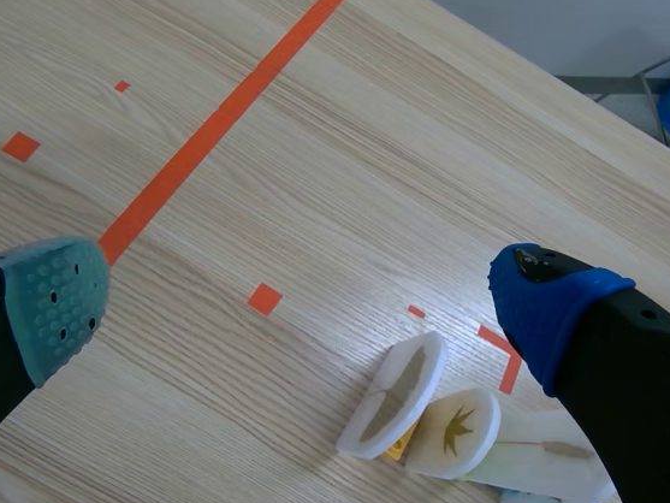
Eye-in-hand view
- How far does the camera sit from the point at <635, 425>? Give it in cm. No need to be exact. Leave out the unit.
= 8
- Hey, which is nearer the camera, the point at <294, 412> or the point at <470, 10>?
= point at <294, 412>
- I wonder if the point at <540, 293> is further away from the camera than the point at <337, 171>.
= No
- What depth would a depth sensor at the camera report for the point at <108, 111>? Give it in cm. No need to be exact. Leave out the unit.
= 38
- What's the camera's distance to the point at <425, 130>? Give it in cm. No need to be exact. Leave out the unit.
= 45
- I need the actual distance from the point at <294, 412> to the point at <108, 111>, not the on-screen one. Give it in cm. No need to be exact. Leave out the unit.
= 28
